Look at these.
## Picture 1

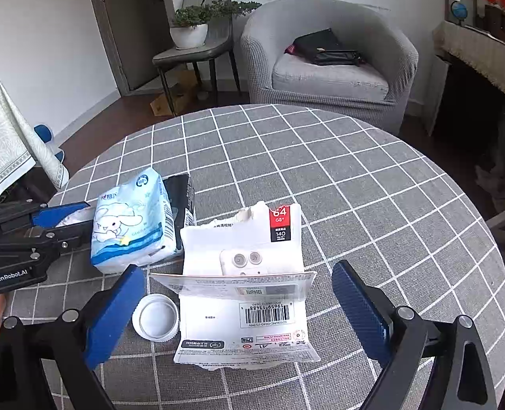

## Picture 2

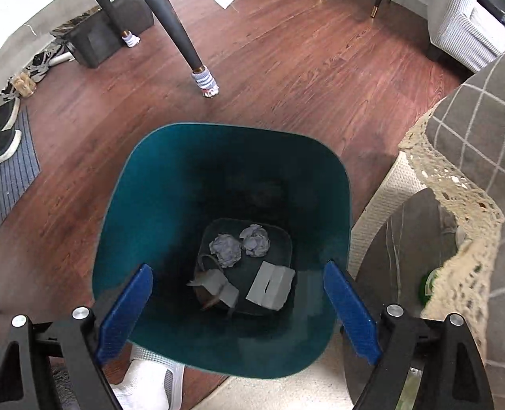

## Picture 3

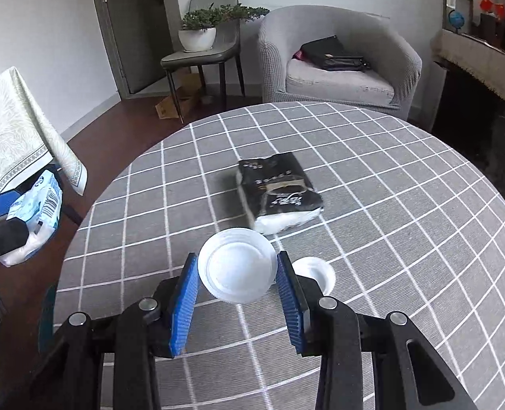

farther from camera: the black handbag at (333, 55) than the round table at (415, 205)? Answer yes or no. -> yes
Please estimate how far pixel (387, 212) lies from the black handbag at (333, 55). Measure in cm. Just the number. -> 109.9
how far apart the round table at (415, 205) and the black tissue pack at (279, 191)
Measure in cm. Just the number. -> 13.4
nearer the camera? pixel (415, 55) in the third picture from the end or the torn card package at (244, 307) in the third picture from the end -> torn card package at (244, 307) in the third picture from the end
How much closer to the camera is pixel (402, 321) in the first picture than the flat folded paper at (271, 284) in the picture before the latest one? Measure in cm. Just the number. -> 33.9
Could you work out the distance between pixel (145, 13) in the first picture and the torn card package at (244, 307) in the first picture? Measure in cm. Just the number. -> 285.3
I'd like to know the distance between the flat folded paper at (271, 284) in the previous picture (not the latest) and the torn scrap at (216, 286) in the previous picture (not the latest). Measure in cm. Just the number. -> 9.8
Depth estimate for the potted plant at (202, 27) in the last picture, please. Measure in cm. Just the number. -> 99.6
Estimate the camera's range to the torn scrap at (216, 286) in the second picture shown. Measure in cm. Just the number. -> 41.0
